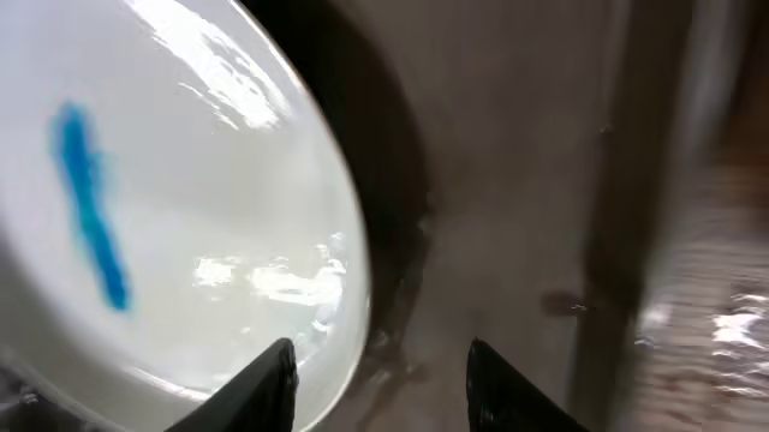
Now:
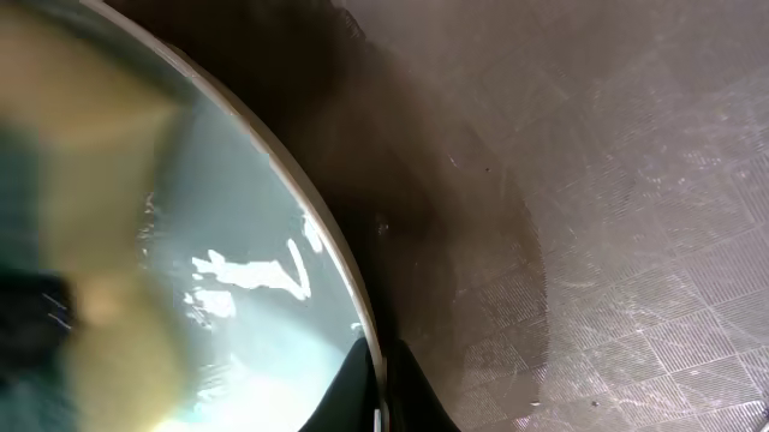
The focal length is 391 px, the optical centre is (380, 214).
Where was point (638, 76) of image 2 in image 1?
out of view
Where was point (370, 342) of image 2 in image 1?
on the gripper
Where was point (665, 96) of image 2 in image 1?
out of view
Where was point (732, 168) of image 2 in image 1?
out of view
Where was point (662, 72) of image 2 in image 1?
out of view
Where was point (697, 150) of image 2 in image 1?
out of view
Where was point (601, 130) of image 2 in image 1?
out of view
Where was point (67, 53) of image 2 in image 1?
out of view
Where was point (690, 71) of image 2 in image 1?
out of view
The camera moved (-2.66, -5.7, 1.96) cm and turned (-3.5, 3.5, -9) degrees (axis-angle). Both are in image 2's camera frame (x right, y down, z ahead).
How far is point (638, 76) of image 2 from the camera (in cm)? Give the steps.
Match in image 1: out of view, so can't triangulate
Depth ≈ 6.5 cm
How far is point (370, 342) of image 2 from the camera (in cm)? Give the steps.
Match in image 1: it moves with the camera, so can't triangulate
Depth ≈ 8.6 cm
